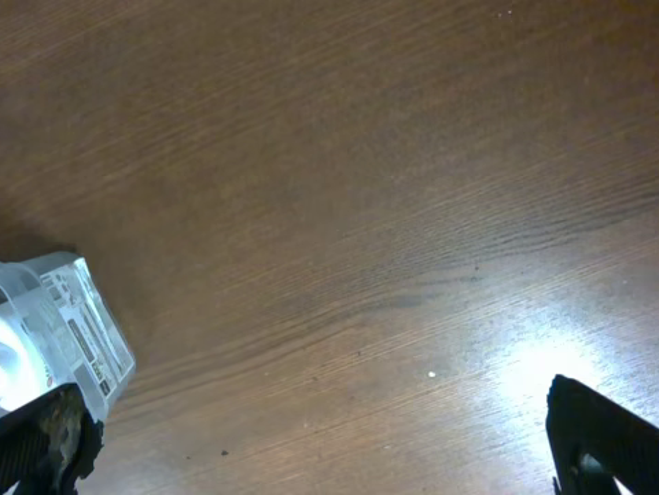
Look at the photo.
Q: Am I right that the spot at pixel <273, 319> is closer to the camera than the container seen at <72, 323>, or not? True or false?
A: False.
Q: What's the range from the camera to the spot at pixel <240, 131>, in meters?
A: Roughly 0.318 m.
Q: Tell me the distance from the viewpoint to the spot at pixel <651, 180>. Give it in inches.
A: I'd say 13.5 in.
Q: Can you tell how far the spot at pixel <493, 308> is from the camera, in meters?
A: The depth is 0.354 m.
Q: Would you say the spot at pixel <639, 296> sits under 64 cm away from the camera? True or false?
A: True.
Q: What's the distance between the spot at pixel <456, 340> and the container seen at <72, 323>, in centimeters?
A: Around 27.9 cm, point to point.
